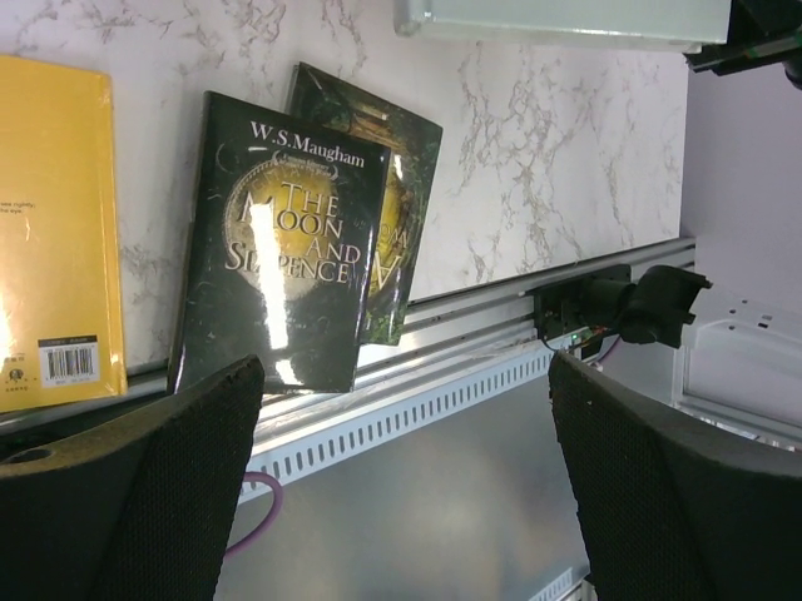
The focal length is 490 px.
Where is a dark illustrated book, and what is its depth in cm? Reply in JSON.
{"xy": [291, 188], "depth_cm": 37.4}
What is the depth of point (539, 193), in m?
0.583
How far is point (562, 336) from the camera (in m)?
0.643
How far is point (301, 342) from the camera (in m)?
0.399
